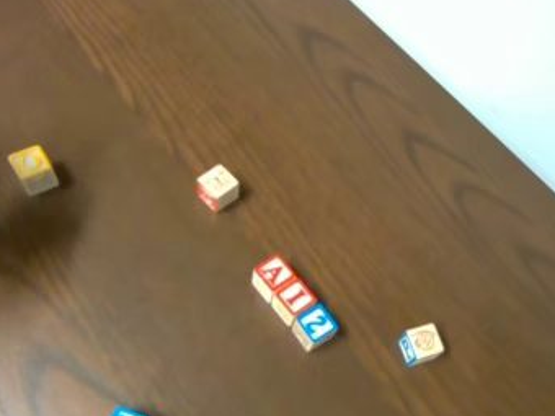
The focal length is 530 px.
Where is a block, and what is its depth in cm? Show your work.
Pixel: (28, 160)
Edge pixels: (24, 151), (43, 189)
Size in pixels = √((43 - 24)² + (189 - 151)²) = 42 px
Physical size ≈ 3.8 cm
Distance from the camera = focal length × physical size / size in pixels = 530 × 3.8 / 42 = 48.0 cm
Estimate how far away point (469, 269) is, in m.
0.588
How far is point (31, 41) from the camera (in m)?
0.592
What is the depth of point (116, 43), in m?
0.617
